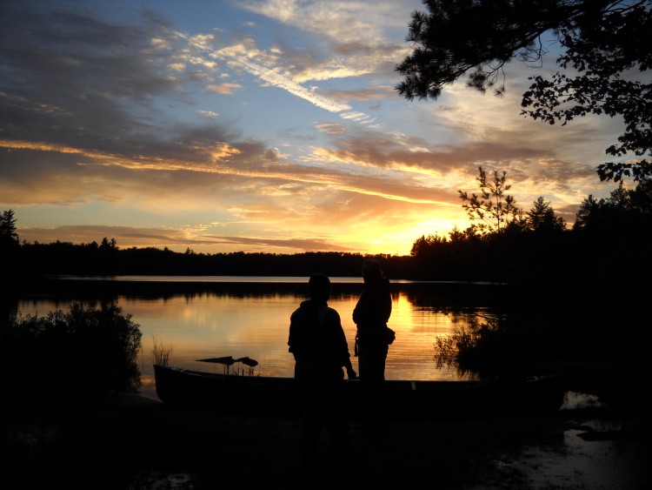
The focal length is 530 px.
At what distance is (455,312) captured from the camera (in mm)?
20922

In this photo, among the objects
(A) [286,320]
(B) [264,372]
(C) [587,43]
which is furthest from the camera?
(A) [286,320]

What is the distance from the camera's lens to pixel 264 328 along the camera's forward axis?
3312cm

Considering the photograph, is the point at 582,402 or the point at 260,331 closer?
the point at 582,402

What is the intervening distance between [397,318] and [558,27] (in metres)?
34.9

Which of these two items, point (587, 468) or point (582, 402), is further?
point (582, 402)

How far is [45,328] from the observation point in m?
18.5

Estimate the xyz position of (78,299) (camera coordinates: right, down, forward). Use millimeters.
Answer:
(-22471, 4976, 48031)

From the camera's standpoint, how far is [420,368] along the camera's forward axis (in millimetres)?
19984

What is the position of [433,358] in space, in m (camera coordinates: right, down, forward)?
(4.51, 4.75, 22.22)

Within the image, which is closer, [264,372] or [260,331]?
[264,372]

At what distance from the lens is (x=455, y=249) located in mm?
21297

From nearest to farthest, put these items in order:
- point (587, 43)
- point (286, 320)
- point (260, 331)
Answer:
point (587, 43) < point (260, 331) < point (286, 320)

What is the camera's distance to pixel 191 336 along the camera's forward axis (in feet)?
96.2

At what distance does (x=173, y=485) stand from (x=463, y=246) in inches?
642

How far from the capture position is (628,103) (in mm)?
10594

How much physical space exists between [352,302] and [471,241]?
3793 cm

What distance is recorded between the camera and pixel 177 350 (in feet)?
79.7

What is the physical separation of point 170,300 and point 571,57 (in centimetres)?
5191

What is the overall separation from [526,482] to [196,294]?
67.1 m

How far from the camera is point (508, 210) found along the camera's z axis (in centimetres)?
2045

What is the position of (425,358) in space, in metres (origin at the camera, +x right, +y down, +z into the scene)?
(4.21, 4.78, 22.38)

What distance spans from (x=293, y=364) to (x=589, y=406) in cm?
1129
